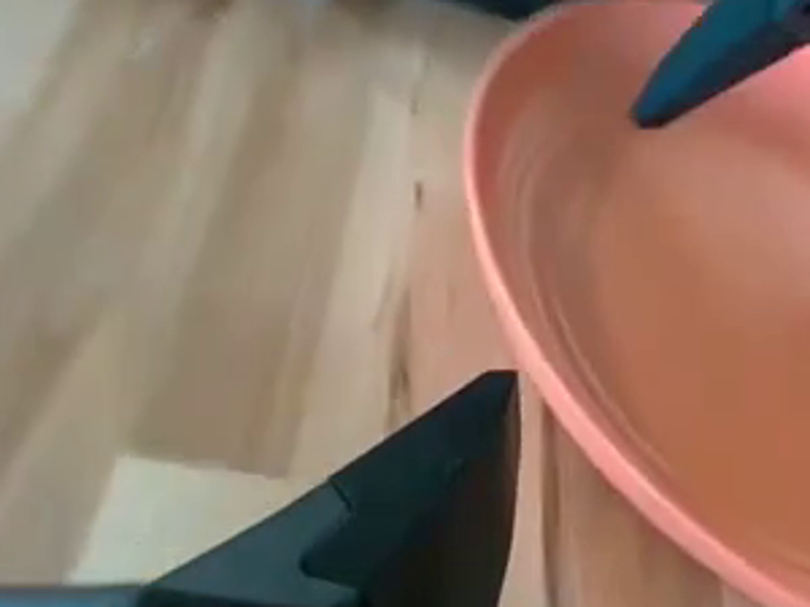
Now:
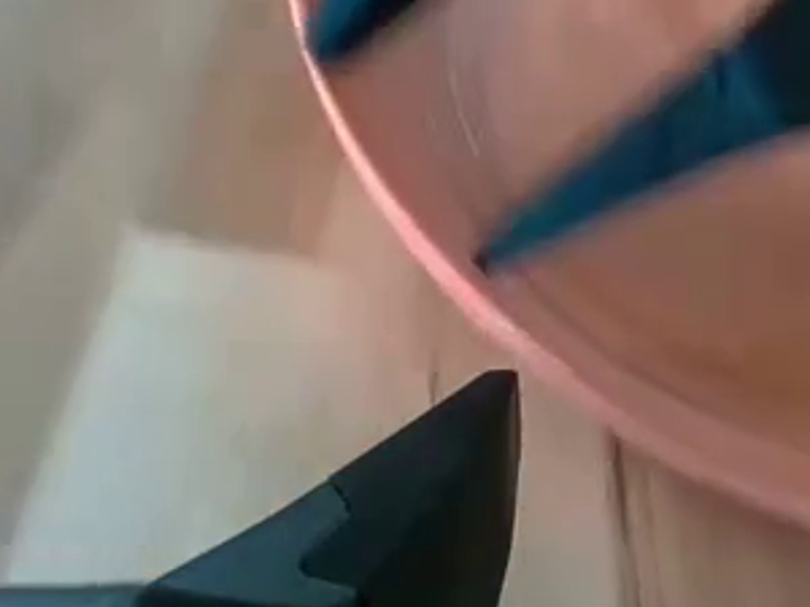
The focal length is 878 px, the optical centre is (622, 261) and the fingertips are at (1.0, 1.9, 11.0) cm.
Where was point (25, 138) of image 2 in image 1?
[24, 366]
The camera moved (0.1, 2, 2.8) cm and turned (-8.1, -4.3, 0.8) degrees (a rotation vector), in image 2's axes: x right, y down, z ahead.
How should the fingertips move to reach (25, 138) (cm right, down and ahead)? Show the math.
Match in image 1: (24, 366)
Lens distortion: small
Corrected for the turn = (24, 366) rotated by (8.1, 4.3, -0.8) degrees = (120, 247)
Disparity in y = 247 - 138 = 109 px
Pixels from centre = 247 - 261 = -14 px
Depth = (focal length * move down - pixels from centre * move ahead) / disparity = (878 * 2 - (-14) * 2.8) / 109 = (1756 - (-39.2)) / 109 = 1795.2 / 109 = 16.5 cm
Right of the camera ≈ -11.4 cm
Down from the camera ≈ -2.3 cm
Offset = (right, down, depth) - fingertips = (-11.4, -2.3, 16.5) - (1.0, 1.9, 11.0) = (-12.4, -4.2, 5.5) cm
Would closing now pinch that exact spot? no
